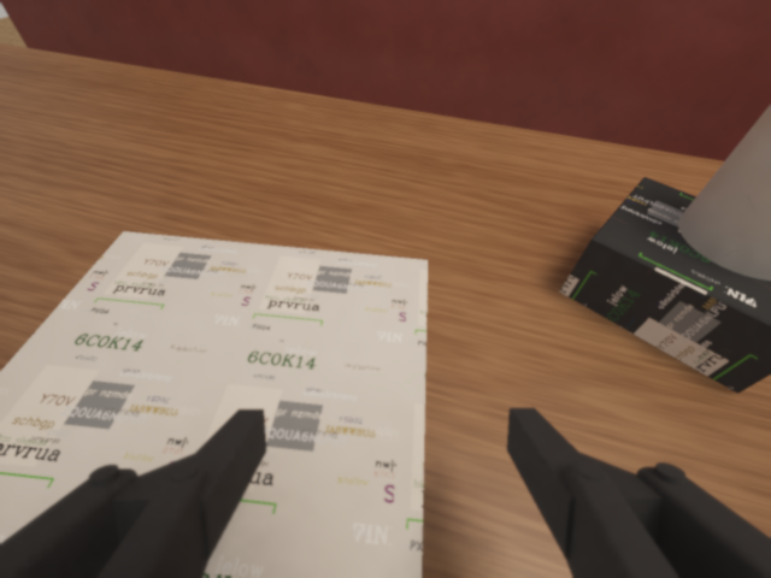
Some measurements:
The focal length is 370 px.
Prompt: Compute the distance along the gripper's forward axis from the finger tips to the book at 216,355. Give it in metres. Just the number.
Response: 0.032

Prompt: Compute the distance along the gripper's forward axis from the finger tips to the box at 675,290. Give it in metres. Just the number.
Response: 0.067

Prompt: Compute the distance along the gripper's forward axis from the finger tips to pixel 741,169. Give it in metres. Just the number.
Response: 0.065

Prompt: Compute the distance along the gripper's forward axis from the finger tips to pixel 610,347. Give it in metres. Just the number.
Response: 0.082

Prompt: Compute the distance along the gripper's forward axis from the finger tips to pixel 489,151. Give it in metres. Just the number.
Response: 0.231

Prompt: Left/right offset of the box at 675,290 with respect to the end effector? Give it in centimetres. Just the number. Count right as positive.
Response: 12.7

